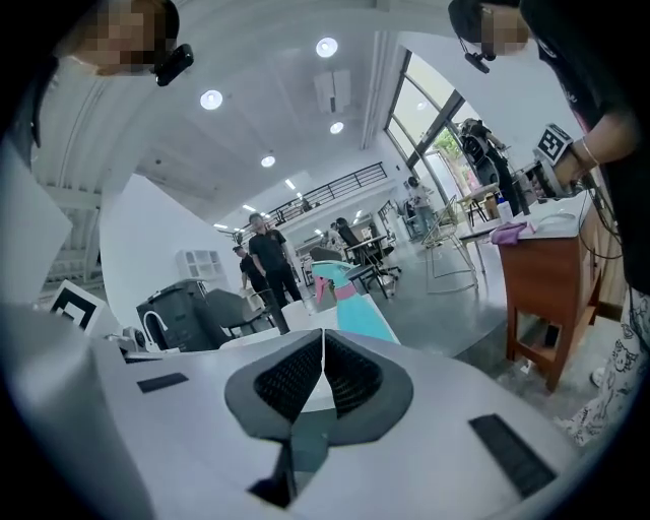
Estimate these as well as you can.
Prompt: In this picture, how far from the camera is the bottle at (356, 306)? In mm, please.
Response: The depth is 209 millimeters.

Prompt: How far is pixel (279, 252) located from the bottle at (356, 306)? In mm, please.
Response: About 1638 millimeters.

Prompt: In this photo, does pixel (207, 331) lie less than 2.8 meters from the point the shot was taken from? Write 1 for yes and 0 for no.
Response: 1

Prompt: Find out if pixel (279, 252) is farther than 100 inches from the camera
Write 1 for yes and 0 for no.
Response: 0

